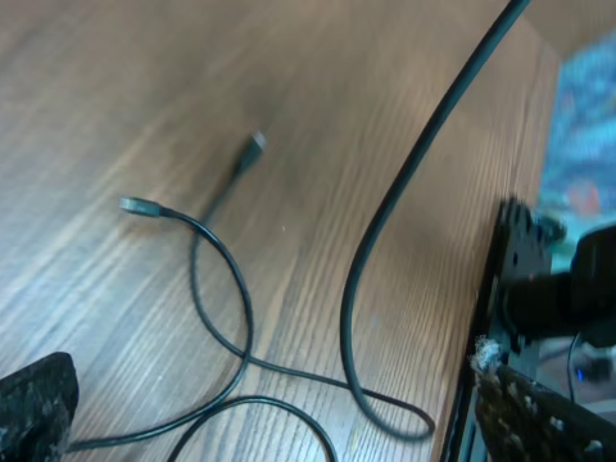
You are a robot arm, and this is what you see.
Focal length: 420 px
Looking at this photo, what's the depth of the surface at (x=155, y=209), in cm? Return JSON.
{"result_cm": 30.1}
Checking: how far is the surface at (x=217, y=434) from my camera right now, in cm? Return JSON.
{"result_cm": 29.1}
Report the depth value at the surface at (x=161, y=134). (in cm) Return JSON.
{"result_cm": 33.9}
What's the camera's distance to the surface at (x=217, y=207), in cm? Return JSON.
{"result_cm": 34.4}
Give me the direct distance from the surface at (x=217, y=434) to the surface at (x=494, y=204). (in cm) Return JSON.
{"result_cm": 41.7}
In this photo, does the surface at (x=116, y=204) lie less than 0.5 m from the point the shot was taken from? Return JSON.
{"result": true}
